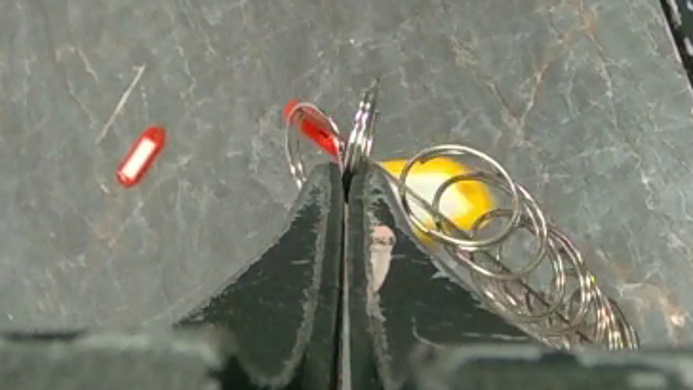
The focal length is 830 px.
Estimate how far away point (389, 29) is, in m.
0.550
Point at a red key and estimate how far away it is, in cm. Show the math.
Position in the image: (151, 143)
Edge pixels: (122, 185), (161, 126)
Span in pixels = √((161 − 122)² + (185 − 126)²) = 71 px
Real span ≈ 5.0 cm
Distance = focal length × real span ÷ span in pixels = 830 × 5.0 ÷ 71 = 58.5 cm
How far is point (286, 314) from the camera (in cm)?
8.3
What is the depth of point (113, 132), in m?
0.620
